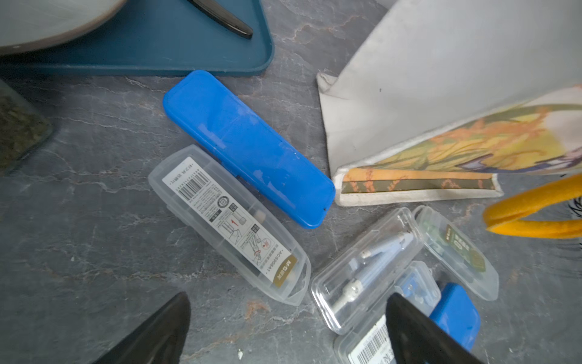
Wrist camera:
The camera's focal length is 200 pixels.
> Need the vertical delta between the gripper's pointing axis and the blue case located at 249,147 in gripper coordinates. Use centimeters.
Nudge it 3.6 centimetres up.
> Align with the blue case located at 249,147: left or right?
Left, judging by the image.
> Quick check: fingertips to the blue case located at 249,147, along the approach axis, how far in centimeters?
I'd say 10.3 centimetres.
